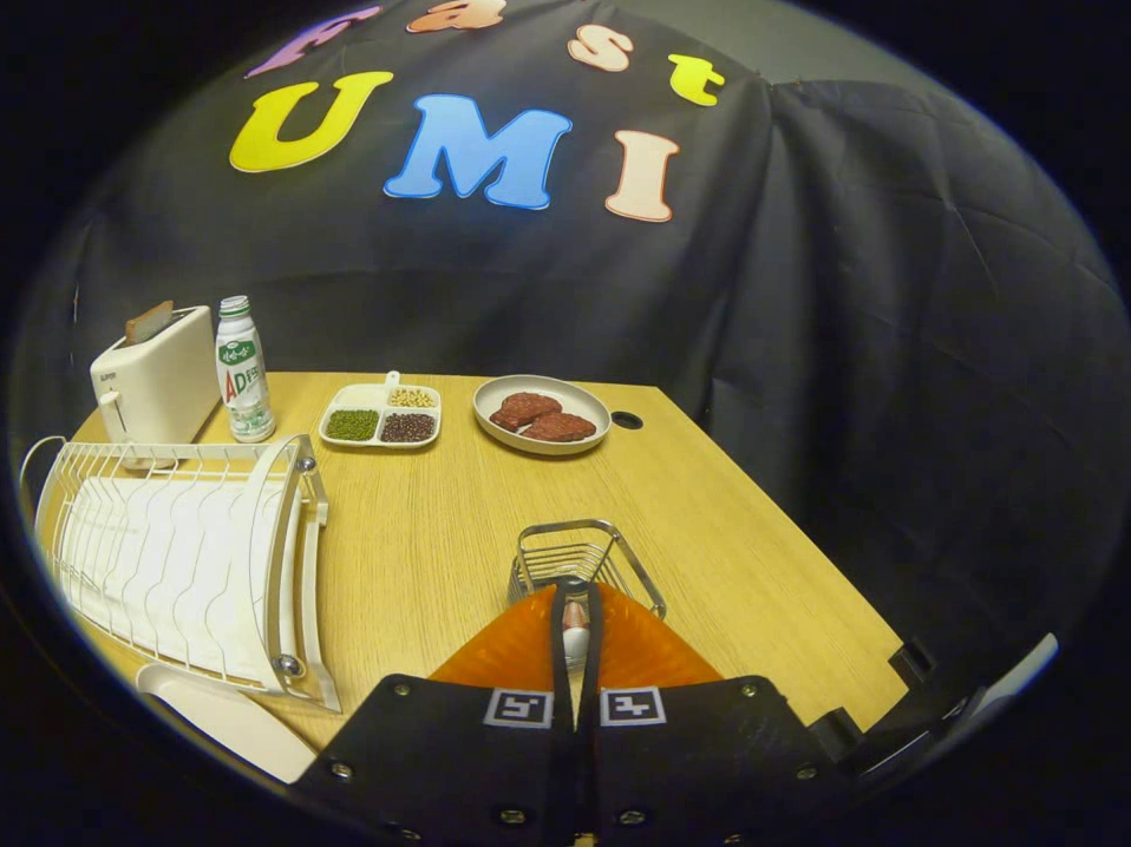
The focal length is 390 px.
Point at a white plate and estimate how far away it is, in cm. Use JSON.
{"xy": [576, 400], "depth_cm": 63.9}
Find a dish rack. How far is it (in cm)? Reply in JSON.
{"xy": [592, 559], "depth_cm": 35.6}
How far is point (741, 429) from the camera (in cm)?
100.7
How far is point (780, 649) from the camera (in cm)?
28.8
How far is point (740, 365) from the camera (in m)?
0.965
